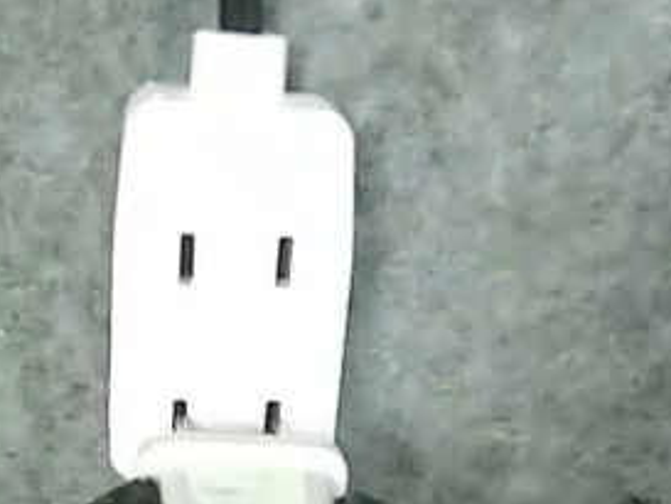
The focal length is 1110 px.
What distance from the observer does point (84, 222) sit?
0.155 m

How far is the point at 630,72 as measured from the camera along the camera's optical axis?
0.542 ft

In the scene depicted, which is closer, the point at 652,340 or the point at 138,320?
the point at 138,320

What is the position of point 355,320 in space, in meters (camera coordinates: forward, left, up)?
(0.169, -0.003, -0.010)

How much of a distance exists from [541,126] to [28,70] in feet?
0.239

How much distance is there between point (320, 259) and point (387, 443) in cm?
4.3

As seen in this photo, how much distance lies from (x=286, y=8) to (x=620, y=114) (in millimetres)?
51

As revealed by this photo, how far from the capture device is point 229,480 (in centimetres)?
13.1

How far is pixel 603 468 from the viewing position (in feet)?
0.573

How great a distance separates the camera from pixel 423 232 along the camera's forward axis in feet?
0.548

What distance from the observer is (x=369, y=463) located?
169 millimetres

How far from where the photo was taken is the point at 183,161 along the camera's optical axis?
13.9 centimetres

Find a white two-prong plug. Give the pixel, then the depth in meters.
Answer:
(244, 490), 0.131 meters

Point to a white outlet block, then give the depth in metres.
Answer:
[234,252], 0.137 metres

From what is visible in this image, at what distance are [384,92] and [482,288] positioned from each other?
3.3 cm

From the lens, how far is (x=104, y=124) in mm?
151

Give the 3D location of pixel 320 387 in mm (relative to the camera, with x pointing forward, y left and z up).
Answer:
(140, 2, -17)

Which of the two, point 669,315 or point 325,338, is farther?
point 669,315
